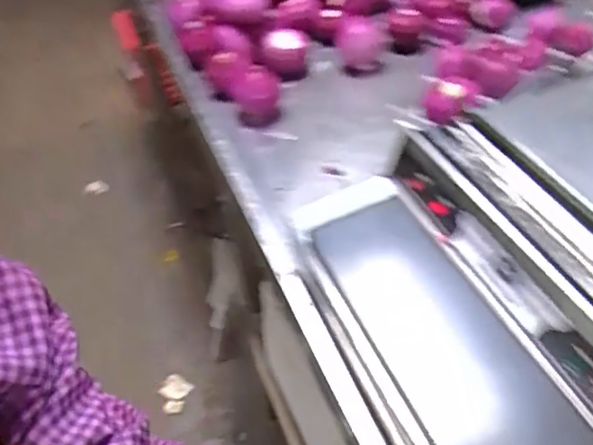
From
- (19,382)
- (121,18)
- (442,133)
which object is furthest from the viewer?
(121,18)

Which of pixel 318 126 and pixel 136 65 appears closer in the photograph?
pixel 318 126

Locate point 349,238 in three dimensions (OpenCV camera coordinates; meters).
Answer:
(0.067, 0.020, 0.752)

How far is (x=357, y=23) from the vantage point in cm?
121.8

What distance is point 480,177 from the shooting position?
27.70 inches

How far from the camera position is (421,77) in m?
1.129

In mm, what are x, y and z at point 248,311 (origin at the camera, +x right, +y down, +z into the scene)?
(-99, 186, 1262)

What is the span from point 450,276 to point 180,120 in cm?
157.3

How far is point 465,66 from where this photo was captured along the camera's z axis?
1076mm

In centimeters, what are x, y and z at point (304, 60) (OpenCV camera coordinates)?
(1.7, -31.8, 121.1)

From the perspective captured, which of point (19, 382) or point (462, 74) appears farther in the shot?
point (462, 74)

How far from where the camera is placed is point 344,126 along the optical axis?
1124mm

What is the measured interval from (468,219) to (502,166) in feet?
0.308

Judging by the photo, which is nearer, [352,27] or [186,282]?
[352,27]

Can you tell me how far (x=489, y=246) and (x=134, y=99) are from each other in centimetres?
222.4

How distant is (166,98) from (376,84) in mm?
1381

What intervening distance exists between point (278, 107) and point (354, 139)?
0.556 ft

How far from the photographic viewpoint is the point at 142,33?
2312mm

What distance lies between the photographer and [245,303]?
1.256m

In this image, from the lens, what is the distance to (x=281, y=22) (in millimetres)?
1261

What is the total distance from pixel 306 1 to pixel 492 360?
0.865 metres

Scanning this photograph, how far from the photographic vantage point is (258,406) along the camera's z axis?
1545 millimetres

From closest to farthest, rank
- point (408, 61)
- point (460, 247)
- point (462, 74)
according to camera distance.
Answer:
point (460, 247)
point (462, 74)
point (408, 61)
